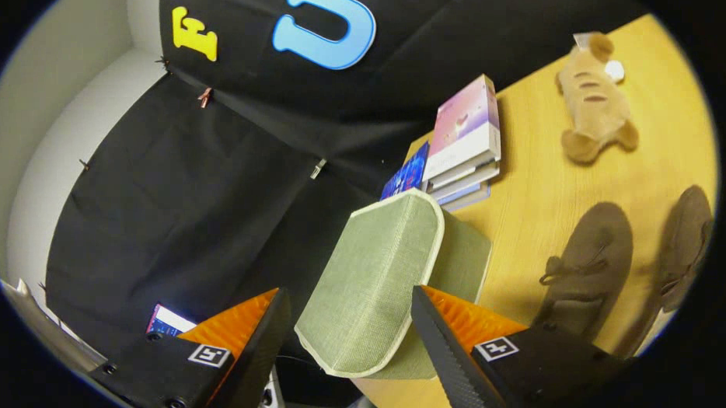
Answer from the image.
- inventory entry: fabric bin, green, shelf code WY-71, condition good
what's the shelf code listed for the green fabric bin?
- it's WY-71
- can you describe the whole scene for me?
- the view is tilted and wide-angle, showing a light wooden table with a green fabric box, a stack of books, a tan plush toy and a pair of brown shoes. black cloth hangs behind it, with a yellow letter and a blue letter on it. two orange and black gripper fingers stick in from the bottom edge.
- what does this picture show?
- a gripper with orange and black fingers reaches toward a green fabric box on a wooden table, with books, a pair of brown shoes and a tan plush toy nearby.
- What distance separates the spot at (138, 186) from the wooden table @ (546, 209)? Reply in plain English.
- The 3D distance between the spot at (138, 186) and the wooden table @ (546, 209) comes to 1499 mm.
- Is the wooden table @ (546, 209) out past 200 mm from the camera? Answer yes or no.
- yes
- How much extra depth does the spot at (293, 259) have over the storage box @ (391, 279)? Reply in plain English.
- The spot at (293, 259) sits deeper in the scene than the storage box @ (391, 279), by 762 mm.
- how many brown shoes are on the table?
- there are two brown shoes.
